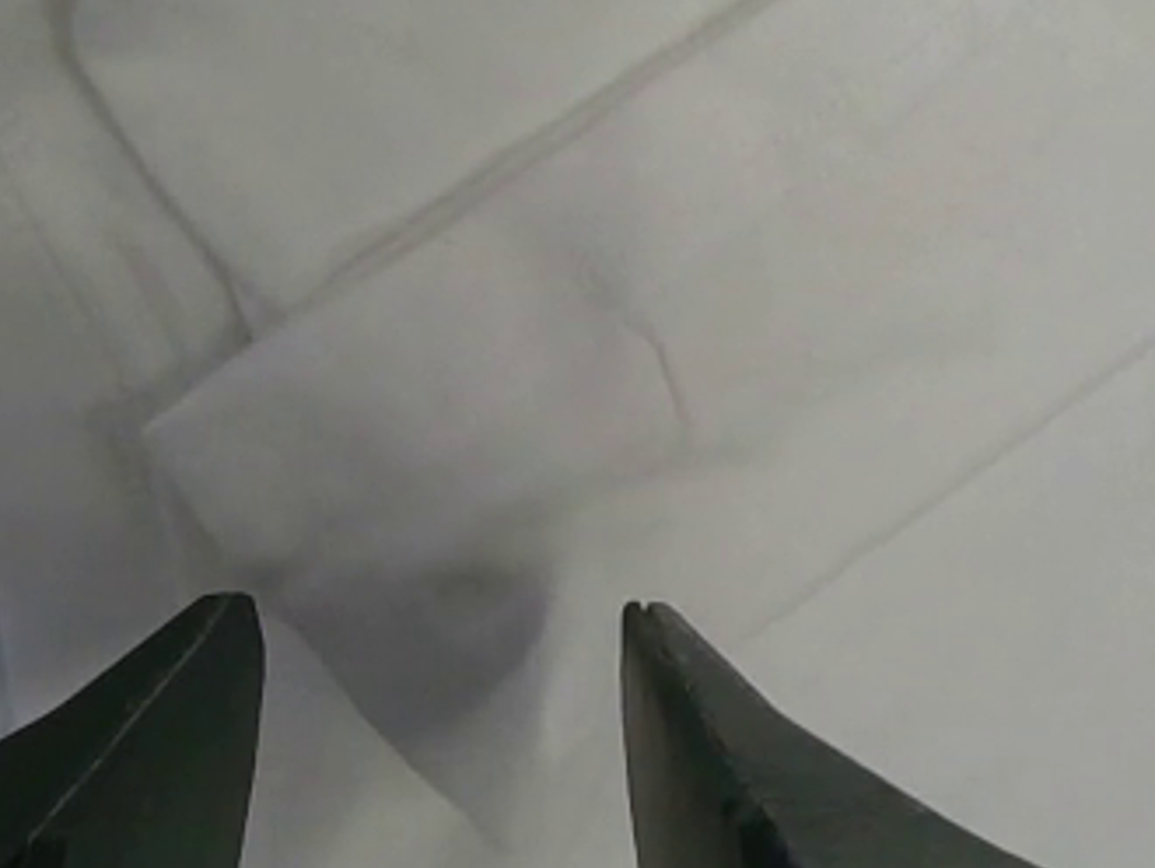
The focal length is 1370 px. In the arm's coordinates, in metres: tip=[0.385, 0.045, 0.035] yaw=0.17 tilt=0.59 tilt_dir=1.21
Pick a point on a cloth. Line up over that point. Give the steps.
Cloth: at (470, 103)
Spot straight below the gripper: (381, 538)
Offset right in the picture ≈ 0.013 m
Offset up in the picture ≈ 0.053 m
Picture right, in the arm's axes = (cos(yaw), sin(yaw)) = (cos(0.17), sin(0.17)) = (0.986, 0.169)
Picture up, in the arm's axes = (-sin(yaw), cos(yaw)) = (-0.169, 0.986)
Move = offset right × picture right + offset up × picture up = 0.013 × (0.986, 0.169) + 0.053 × (-0.169, 0.986) = (0.004, 0.054) m
Goal = tip + move = (0.385, 0.045) + (0.004, 0.054) = (0.389, 0.099) m
Distance to move = √(0.004² + 0.054²) = 0.054 m
Lined up before the move (within 0.02 m)? 0.054 ≥ 0.02, so no
